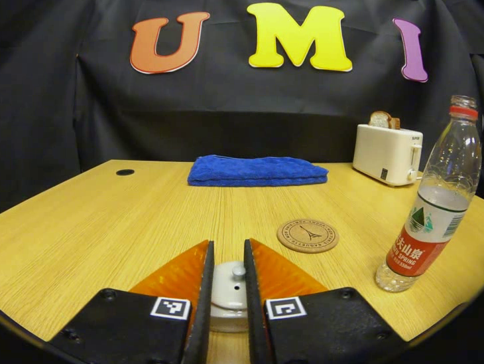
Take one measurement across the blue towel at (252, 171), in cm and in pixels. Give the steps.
Physical span ≈ 32.4 cm
Opposite edges: (191, 170), (327, 173)
Span in pixels = sqrt((327 - 191)^2 + (173 - 170)^2) = 136 px
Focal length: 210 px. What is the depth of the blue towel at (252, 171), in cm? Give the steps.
Distance from the camera = focal length * physical span / span in pixels = 210 * 32.4 / 136 = 50.0 cm
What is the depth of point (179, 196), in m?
0.404
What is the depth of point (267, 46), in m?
0.581
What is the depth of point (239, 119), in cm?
63.0
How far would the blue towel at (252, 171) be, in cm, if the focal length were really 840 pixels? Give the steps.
Distance from the camera = focal length * physical span / span in pixels = 840 * 32.4 / 136 = 200.1 cm
